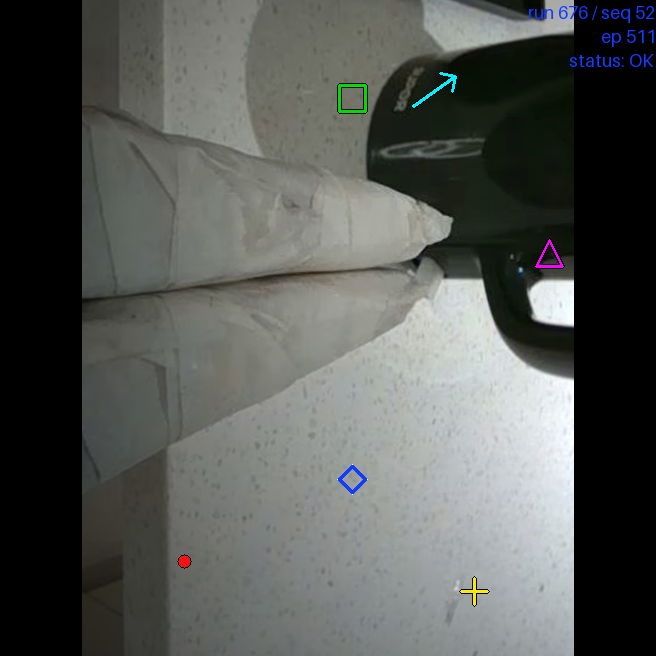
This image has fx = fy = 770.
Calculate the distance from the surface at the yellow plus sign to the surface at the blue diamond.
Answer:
~14.7cm
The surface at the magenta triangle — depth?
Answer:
~36.8cm
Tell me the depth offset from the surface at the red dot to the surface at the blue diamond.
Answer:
~6.9cm
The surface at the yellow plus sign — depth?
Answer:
~52.4cm
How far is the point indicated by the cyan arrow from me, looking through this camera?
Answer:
~39.0cm
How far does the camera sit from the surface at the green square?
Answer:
~41.2cm
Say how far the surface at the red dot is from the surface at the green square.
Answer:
~24.6cm
